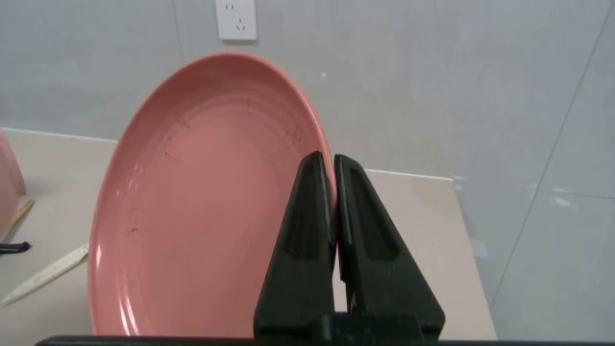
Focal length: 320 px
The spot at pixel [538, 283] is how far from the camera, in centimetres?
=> 74.2 cm
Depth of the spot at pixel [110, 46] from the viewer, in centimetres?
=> 75.6 cm
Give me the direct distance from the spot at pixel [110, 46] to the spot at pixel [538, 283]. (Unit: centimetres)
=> 117.9 cm
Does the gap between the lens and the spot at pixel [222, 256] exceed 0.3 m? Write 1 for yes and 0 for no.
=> 0
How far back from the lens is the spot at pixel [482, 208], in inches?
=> 27.3 in
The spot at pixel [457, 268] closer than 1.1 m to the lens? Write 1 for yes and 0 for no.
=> 1
